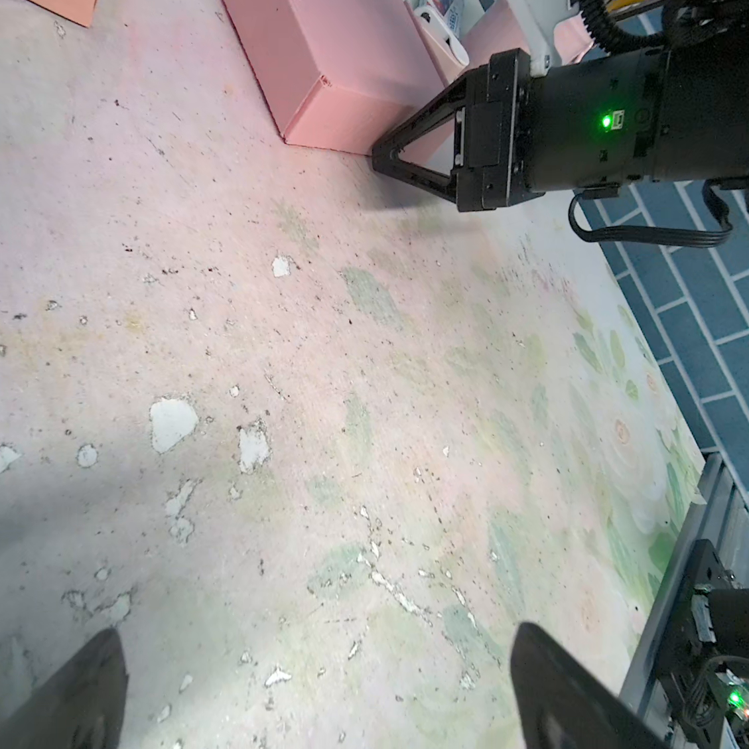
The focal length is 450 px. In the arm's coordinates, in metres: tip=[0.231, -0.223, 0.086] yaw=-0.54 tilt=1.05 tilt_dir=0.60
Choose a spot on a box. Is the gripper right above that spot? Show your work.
Box: pixel (342, 67)
Spot straight below the gripper: (172, 636)
Offset right in the picture ≈ 0.046 m
Offset up in the picture ≈ 0.270 m
Picture right, in the arm's axes = (cos(yaw), sin(yaw)) = (cos(-0.54), sin(-0.54)) = (0.858, -0.514)
Picture up, in the arm's axes = (-sin(yaw), cos(yaw)) = (0.514, 0.858)
Move = offset right × picture right + offset up × picture up = 0.046 × (0.858, -0.514) + 0.270 × (0.514, 0.858) = (0.178, 0.208) m
Target = tip + move = (0.231, -0.223) + (0.178, 0.208) = (0.409, -0.015) m
Length of the move = √(0.178² + 0.208²) = 0.274 m
Lined up (within 0.02 m)? 0.274 ≥ 0.02, so no
